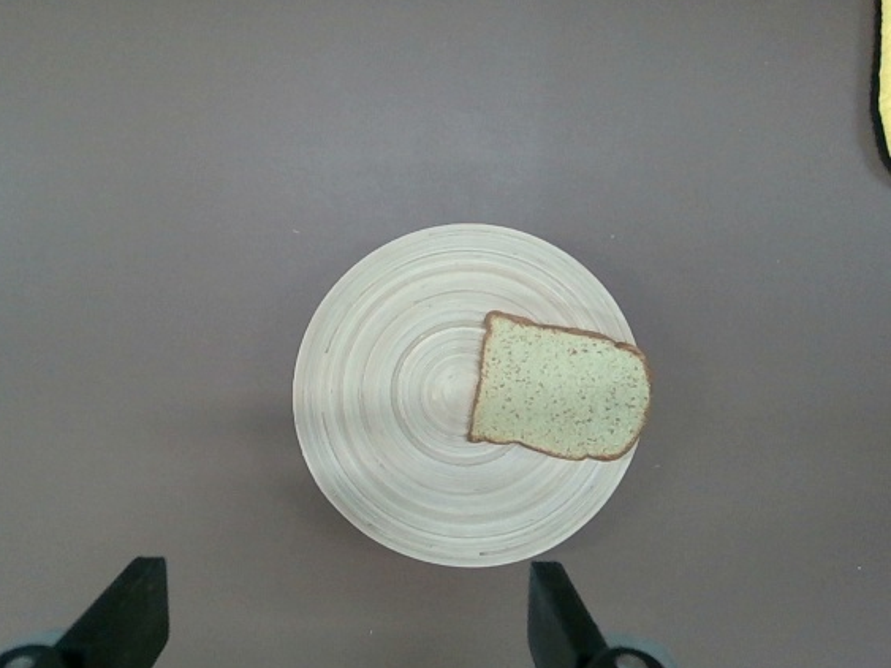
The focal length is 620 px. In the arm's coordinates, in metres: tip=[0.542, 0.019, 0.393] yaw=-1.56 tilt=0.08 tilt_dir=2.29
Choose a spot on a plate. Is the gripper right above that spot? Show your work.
Plate: pixel (386, 372)
Going straight down, the gripper lands at: (403, 351)
Offset right in the picture ≈ -0.015 m
Offset up in the picture ≈ -0.019 m
Picture right, in the arm's axes = (cos(yaw), sin(yaw)) = (cos(-1.56), sin(-1.56)) = (0.011, -1.000)
Picture up, in the arm's axes = (-sin(yaw), cos(yaw)) = (1.000, 0.011)
Move = offset right × picture right + offset up × picture up = -0.015 × (0.011, -1.000) + (-0.019) × (1.000, 0.011) = (-0.019, 0.015) m
New position = tip + move = (0.542, 0.019) + (-0.019, 0.015) = (0.523, 0.034) m
Distance to move = √((-0.019)² + 0.015²) = 0.024 m
Lined up (within 0.02 m)? 0.024 ≥ 0.02, so no
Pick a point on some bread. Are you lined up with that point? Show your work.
Bread: pixel (565, 393)
Going straight down, the gripper lands at: (403, 351)
Offset right in the picture ≈ 0.136 m
Offset up in the picture ≈ -0.032 m
Picture right, in the arm's axes = (cos(yaw), sin(yaw)) = (cos(-1.56), sin(-1.56)) = (0.011, -1.000)
Picture up, in the arm's axes = (-sin(yaw), cos(yaw)) = (1.000, 0.011)
Move = offset right × picture right + offset up × picture up = 0.136 × (0.011, -1.000) + (-0.032) × (1.000, 0.011) = (-0.031, -0.136) m
New position = tip + move = (0.542, 0.019) + (-0.031, -0.136) = (0.511, -0.117) m
Distance to move = √((-0.031)² + (-0.136)²) = 0.139 m
Lined up (within 0.02 m)? 0.139 ≥ 0.02, so no
